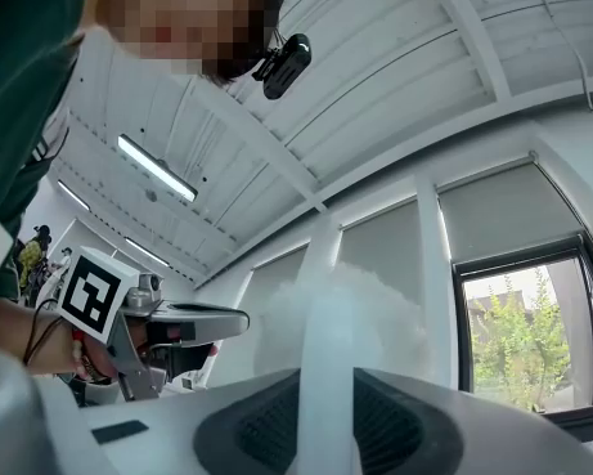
Q: What depth does the camera see the surface at (468, 237) at? Give it in millimetres.
A: 793 mm
Q: Give me the depth of the surface at (419, 176). Give it in millimetres.
A: 1105 mm
Q: What's the distance to the surface at (459, 366) from the camera position? Give it in millimetres.
A: 499 mm
Q: Compute the depth of the surface at (479, 147) in camera coordinates. Give it in millimetres.
A: 846 mm
